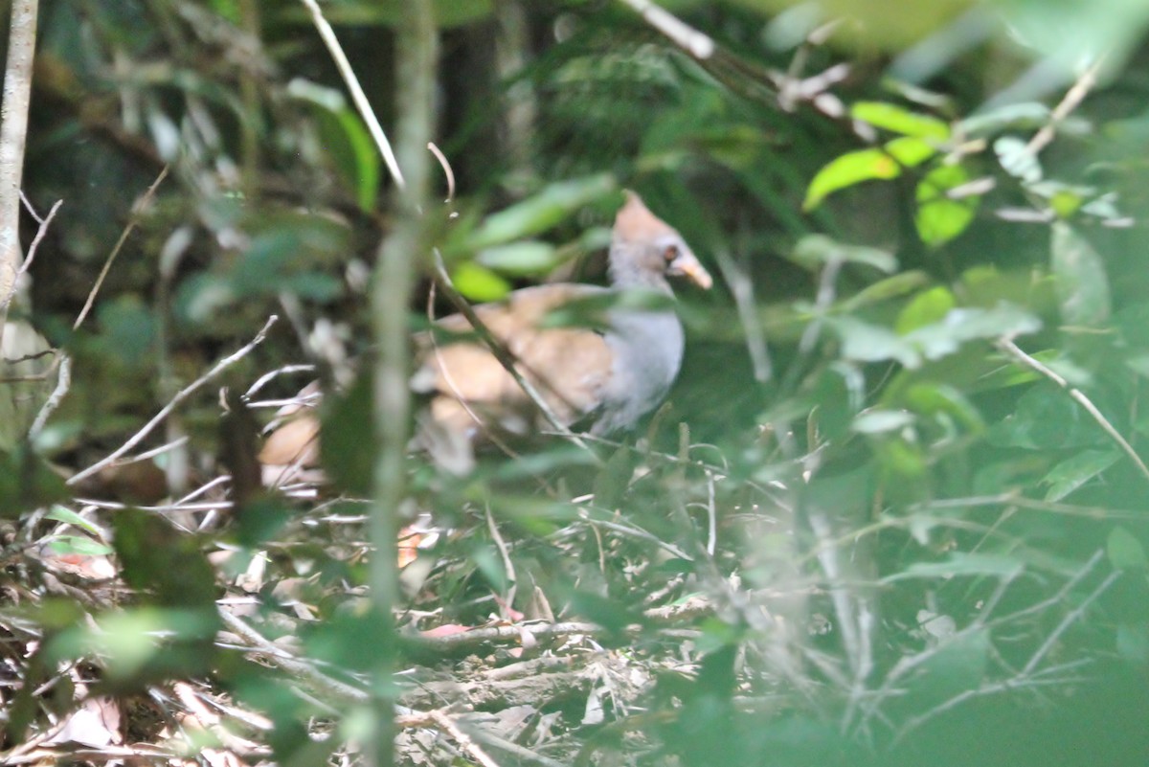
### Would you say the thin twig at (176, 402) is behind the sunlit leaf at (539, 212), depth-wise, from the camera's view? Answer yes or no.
yes

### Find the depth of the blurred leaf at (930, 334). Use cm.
roughly 103.7cm

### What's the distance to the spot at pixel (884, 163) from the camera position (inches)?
roughly 45.7in

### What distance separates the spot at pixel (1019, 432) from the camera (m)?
roughly 1.266m

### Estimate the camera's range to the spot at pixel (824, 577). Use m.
roughly 1.172m

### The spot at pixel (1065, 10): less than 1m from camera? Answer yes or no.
yes

